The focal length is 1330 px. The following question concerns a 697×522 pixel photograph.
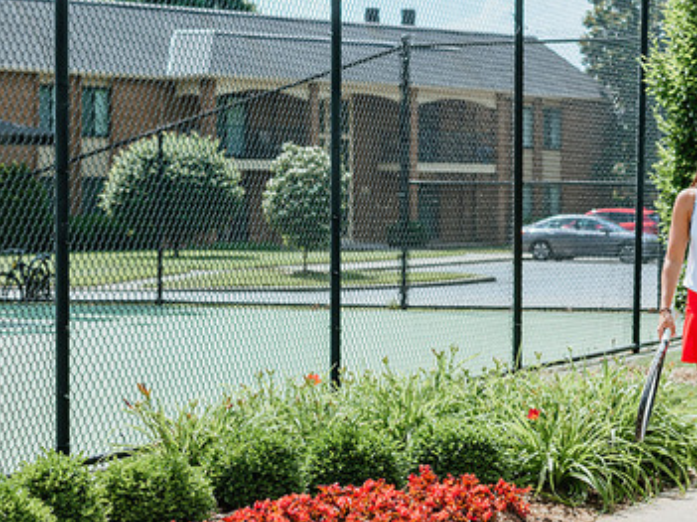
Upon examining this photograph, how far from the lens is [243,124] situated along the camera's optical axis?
7681 mm

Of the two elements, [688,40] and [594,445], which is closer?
[594,445]

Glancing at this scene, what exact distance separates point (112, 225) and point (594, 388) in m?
3.01

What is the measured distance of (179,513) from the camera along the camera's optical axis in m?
5.93

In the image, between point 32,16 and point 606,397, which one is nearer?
point 32,16

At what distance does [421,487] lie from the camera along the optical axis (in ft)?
20.8

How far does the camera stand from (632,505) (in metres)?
6.91

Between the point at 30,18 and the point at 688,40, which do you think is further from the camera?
the point at 688,40

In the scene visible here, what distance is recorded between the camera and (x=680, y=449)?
7494mm

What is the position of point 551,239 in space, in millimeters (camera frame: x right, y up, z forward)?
(2035, 220, 13289)

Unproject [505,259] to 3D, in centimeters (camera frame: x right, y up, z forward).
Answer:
(132, 2, 1113)

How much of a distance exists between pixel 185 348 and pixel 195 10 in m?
3.70

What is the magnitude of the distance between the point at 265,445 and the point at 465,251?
473 centimetres

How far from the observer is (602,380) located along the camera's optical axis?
795 cm

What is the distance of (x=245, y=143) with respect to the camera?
25.0 feet

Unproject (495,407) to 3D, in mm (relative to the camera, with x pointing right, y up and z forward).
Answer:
(849, -847, 7673)

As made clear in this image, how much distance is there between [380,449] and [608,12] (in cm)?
742

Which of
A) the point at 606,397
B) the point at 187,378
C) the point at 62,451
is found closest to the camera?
the point at 62,451

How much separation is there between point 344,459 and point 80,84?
2.27 metres

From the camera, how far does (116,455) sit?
21.5 feet

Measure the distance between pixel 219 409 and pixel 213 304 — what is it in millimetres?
1693

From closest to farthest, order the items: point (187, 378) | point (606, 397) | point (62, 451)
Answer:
1. point (62, 451)
2. point (606, 397)
3. point (187, 378)

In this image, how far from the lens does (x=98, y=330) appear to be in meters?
10.6
